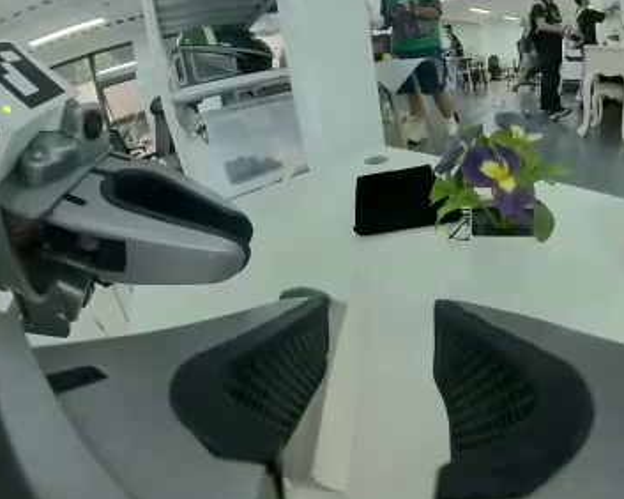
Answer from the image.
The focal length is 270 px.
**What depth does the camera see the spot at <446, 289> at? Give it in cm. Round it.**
24 centimeters.

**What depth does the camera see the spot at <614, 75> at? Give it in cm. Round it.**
85 centimeters.

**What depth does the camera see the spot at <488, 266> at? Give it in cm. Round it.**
24 centimeters.

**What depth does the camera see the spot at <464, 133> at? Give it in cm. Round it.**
18 centimeters.

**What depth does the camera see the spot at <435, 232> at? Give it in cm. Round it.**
31 centimeters.

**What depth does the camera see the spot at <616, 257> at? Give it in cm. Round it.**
17 centimeters.

